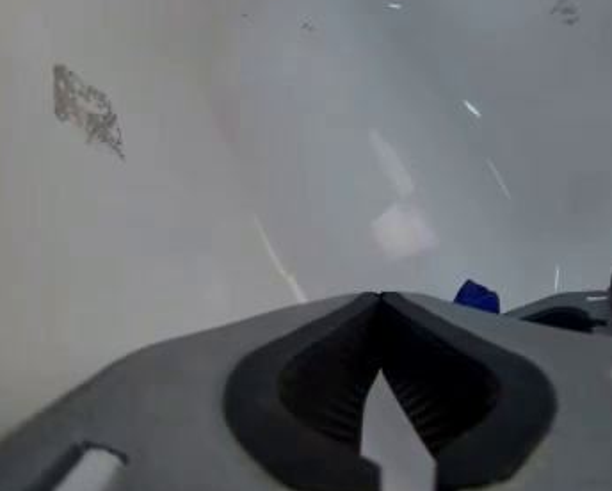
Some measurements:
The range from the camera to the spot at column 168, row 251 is 346 mm.
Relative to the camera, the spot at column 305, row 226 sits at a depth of 343 mm.
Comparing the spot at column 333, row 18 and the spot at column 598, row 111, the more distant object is the spot at column 333, row 18.
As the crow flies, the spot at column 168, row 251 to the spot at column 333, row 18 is 462 mm.
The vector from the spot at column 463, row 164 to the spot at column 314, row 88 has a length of 261 mm.
